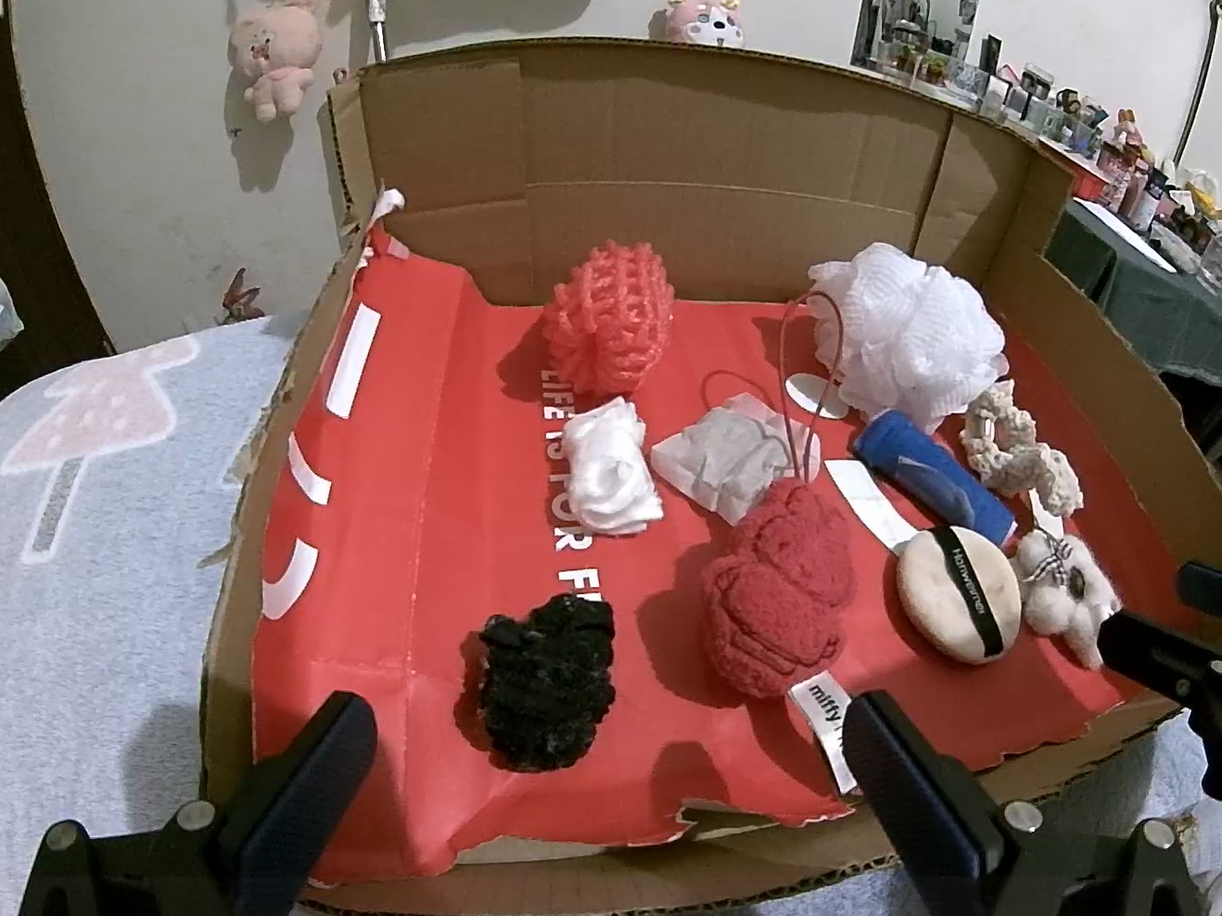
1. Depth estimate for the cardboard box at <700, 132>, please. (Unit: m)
0.206 meters
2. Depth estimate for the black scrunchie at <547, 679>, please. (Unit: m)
0.132 meters
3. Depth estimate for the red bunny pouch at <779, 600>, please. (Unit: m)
0.143 meters
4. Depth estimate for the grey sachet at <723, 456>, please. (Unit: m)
0.198 meters
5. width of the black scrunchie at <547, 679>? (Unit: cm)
3.4 centimeters
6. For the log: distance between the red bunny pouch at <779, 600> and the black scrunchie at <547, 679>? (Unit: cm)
6.2 centimeters
